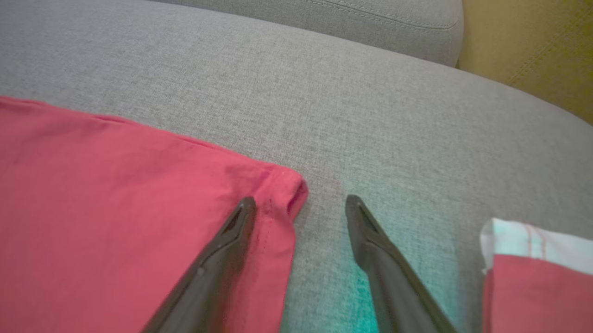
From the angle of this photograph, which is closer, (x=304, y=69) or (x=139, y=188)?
(x=139, y=188)

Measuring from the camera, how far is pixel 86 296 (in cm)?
7.6

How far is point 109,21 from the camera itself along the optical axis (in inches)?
6.43

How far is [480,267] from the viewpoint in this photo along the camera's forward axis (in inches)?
4.08

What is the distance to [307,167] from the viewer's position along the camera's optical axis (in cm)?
11.6

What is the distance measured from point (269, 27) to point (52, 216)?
194mm

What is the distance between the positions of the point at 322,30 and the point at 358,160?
0.25m

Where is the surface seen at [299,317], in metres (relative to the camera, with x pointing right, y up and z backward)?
(0.001, -0.051, -0.087)

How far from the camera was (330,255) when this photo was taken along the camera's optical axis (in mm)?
98

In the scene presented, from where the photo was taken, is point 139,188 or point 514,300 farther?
point 139,188

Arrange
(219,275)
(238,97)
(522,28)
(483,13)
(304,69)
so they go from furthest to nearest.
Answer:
(483,13) → (522,28) → (304,69) → (238,97) → (219,275)

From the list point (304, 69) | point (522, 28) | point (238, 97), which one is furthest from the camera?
point (522, 28)

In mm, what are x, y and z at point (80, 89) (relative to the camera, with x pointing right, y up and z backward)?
(-121, 54, -123)

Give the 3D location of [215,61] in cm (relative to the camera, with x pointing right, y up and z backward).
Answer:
(-5.3, 8.1, -14.8)

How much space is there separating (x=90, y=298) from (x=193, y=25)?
0.616 feet

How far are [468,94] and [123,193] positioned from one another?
0.767 feet

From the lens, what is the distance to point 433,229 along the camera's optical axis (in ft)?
0.36

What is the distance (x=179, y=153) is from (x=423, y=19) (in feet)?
1.10

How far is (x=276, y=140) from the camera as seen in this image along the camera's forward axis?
0.398ft

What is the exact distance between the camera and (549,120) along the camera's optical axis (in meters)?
0.18

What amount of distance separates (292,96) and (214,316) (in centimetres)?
12.1

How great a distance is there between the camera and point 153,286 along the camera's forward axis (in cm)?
8.2

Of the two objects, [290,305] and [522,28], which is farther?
[522,28]
